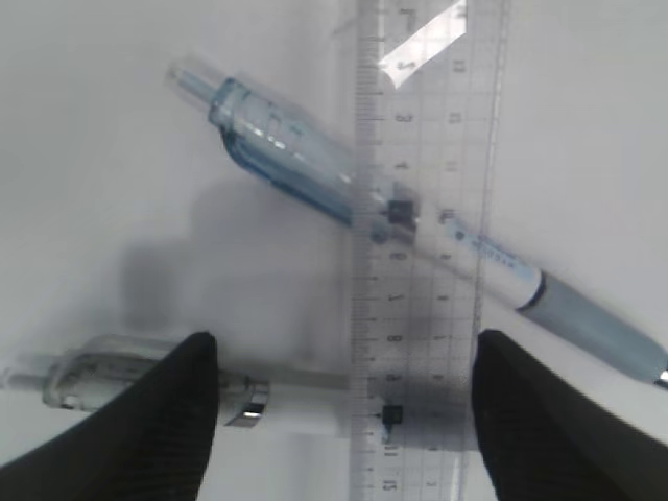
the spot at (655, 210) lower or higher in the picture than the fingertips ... higher
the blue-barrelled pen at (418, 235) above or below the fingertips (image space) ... above
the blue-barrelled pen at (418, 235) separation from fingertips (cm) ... 3.6
